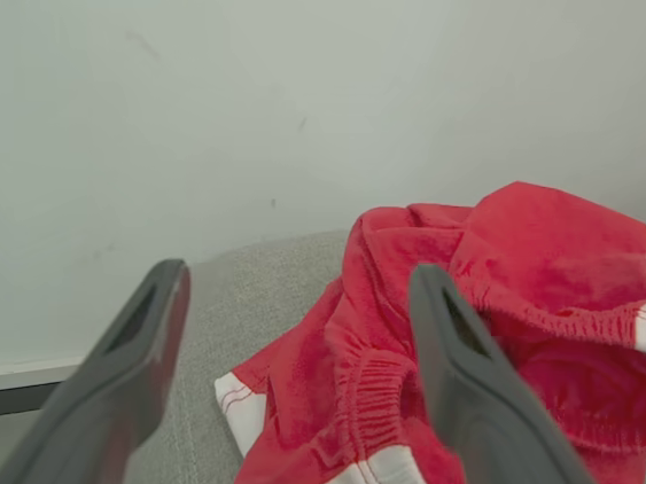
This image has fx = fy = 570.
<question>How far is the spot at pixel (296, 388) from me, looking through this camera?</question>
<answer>22.3 cm</answer>
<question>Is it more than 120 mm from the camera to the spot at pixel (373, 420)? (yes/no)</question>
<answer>yes</answer>
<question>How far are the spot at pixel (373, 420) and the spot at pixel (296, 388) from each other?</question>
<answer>6.3 cm</answer>
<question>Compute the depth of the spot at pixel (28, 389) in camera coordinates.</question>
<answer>65.6 cm</answer>
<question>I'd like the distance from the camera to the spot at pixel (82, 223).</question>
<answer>58.5 cm</answer>
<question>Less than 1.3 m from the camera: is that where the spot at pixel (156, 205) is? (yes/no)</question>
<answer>yes</answer>
